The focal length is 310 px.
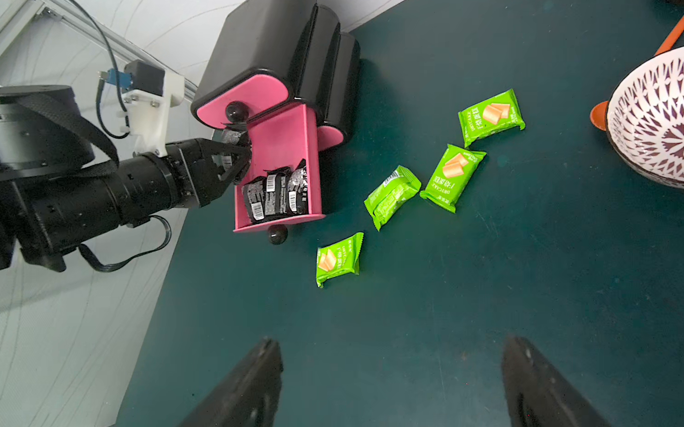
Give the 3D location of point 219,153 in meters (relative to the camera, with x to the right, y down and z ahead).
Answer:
(-0.142, -0.069, 0.384)

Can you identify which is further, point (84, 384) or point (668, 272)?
point (84, 384)

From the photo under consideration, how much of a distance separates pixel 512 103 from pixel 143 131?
16.46 inches

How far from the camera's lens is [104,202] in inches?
12.63

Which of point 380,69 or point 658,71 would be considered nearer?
point 658,71

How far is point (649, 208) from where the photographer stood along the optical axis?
242mm

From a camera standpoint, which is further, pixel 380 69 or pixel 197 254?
pixel 197 254

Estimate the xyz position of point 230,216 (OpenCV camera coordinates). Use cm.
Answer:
(-22.3, 0.2, 67.6)

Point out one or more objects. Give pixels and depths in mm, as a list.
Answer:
- black packets (273,196): 497 mm

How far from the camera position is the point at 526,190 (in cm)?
31.3

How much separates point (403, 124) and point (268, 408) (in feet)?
1.380

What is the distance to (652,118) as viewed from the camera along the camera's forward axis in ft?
0.776

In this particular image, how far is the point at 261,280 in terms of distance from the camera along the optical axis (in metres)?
0.540

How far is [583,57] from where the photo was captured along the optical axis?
316 millimetres

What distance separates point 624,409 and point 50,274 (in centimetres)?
92.2

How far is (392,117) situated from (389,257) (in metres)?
0.213

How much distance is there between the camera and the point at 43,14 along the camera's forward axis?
28.86 inches

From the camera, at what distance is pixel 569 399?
0.225 feet
